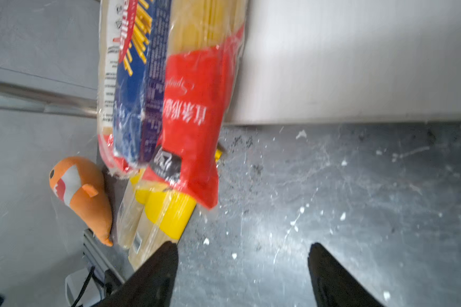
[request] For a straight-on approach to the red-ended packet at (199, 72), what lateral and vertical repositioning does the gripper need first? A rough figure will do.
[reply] left by 3cm, up by 8cm
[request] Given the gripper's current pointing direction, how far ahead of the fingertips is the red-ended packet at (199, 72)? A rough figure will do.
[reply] 7cm
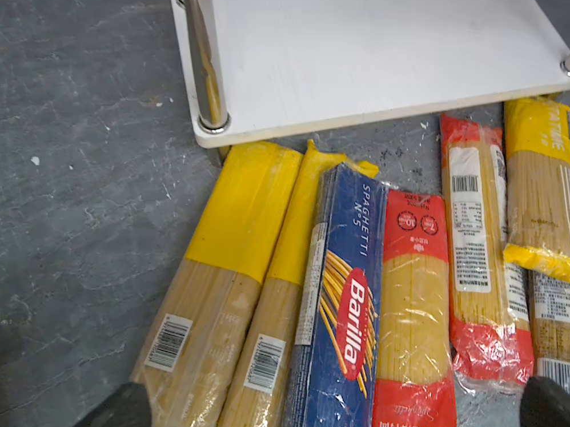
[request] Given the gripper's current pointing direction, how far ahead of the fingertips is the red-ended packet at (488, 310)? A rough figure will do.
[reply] 22cm
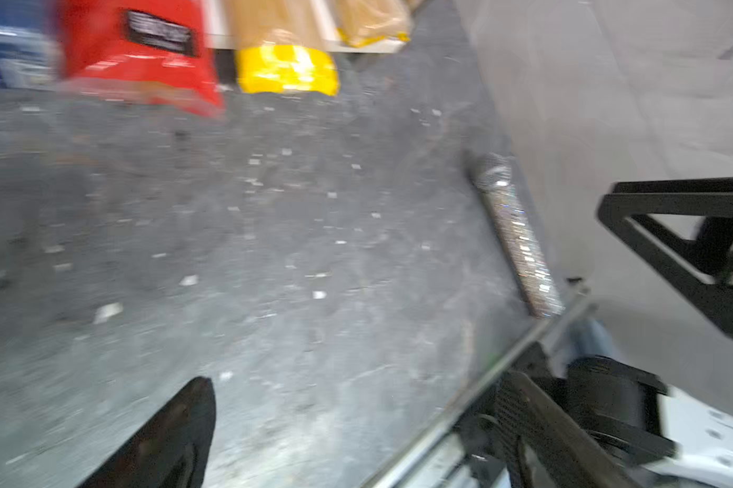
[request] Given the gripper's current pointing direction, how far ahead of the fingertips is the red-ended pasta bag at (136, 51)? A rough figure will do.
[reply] 15cm
